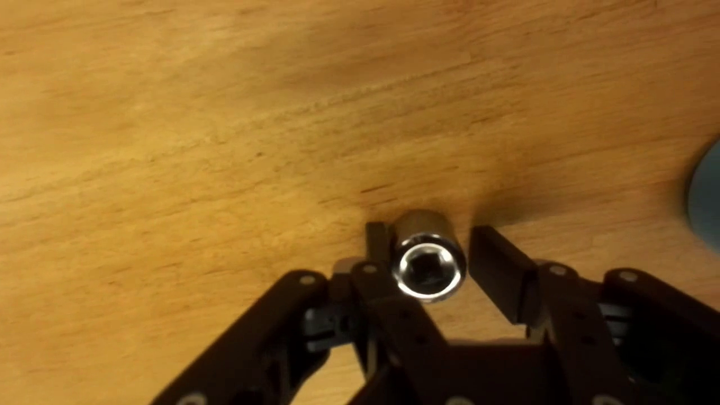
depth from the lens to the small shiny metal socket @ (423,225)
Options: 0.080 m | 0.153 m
0.153 m
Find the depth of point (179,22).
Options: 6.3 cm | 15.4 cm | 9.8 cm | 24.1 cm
15.4 cm
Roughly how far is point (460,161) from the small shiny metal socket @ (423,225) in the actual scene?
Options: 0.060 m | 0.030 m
0.030 m
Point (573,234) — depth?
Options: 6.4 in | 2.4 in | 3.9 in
6.4 in
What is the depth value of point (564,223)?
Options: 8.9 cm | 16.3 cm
16.3 cm
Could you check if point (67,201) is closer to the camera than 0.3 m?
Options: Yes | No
Yes
